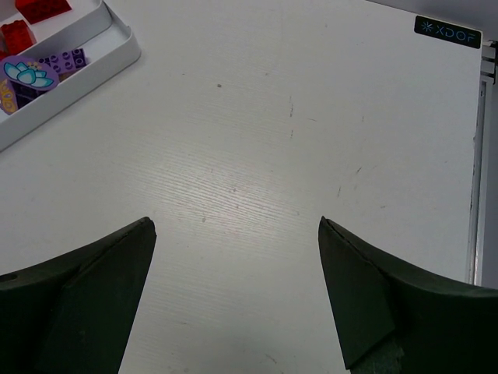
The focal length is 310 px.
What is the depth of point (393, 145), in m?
0.439
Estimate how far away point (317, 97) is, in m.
0.450
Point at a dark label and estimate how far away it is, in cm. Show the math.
Location: (447, 32)
Edge pixels: (414, 23), (480, 40)
Size in the image = √((480 − 414)² + (40 − 23)²) = 68 px
Physical size ≈ 10.9 cm
Depth = focal length × physical size / size in the image = 310 × 10.9 / 68 = 49.7 cm
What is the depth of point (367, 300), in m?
0.091
